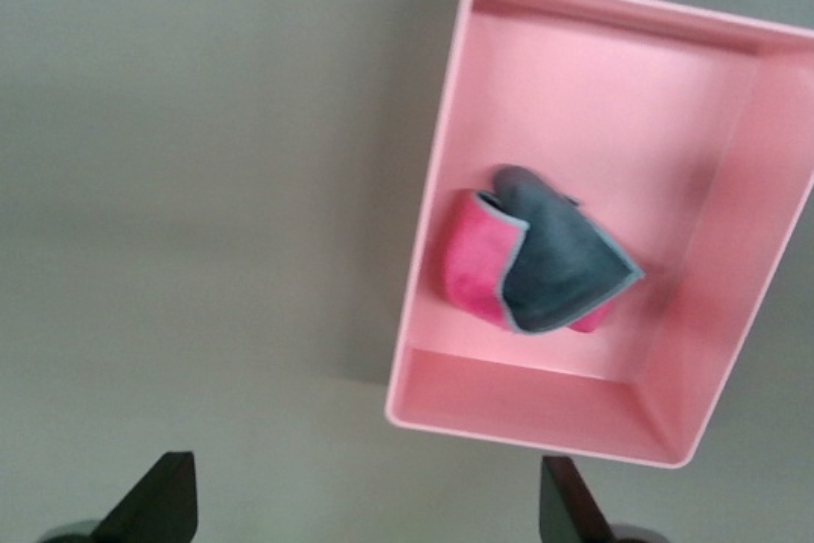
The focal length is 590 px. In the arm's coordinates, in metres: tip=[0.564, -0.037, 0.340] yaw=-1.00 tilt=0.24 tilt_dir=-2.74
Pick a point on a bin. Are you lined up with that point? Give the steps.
Bin: at (684, 73)
Spot straight below the gripper: (411, 186)
Gap right in the picture ≈ 0.209 m
Gap up in the picture ≈ 0.088 m
Picture right, in the arm's axes = (cos(yaw), sin(yaw)) = (cos(-1.00), sin(-1.00)) = (0.540, -0.841)
Picture up, in the arm's axes = (-sin(yaw), cos(yaw)) = (0.841, 0.540)
Move = gap right × picture right + gap up × picture up = 0.209 × (0.540, -0.841) + 0.088 × (0.841, 0.540) = (0.187, -0.128) m
Goal = tip + move = (0.564, -0.037) + (0.187, -0.128) = (0.751, -0.165) m
Distance to move = √(0.187² + (-0.128)²) = 0.227 m
Lined up (within 0.02 m)? 0.227 ≥ 0.02, so no
